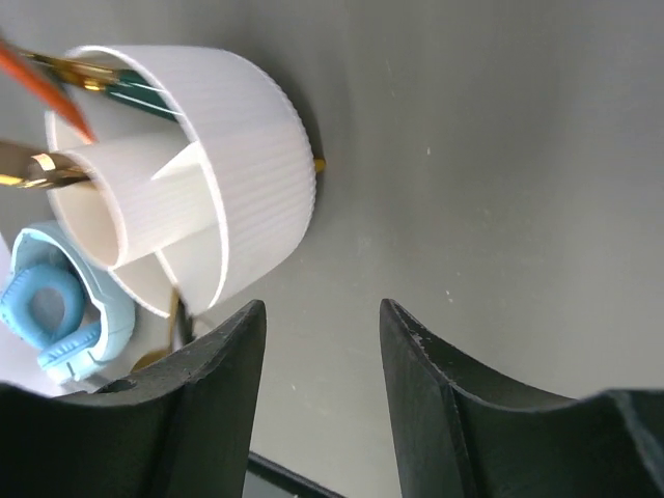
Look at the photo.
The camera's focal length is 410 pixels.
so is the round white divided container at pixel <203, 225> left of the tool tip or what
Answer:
Yes
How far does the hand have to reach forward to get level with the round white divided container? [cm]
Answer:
About 8.5 cm
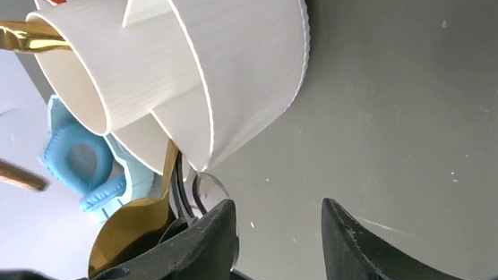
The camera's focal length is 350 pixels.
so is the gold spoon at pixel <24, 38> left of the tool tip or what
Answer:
Yes
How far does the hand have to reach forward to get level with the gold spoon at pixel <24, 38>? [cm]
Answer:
About 6.5 cm
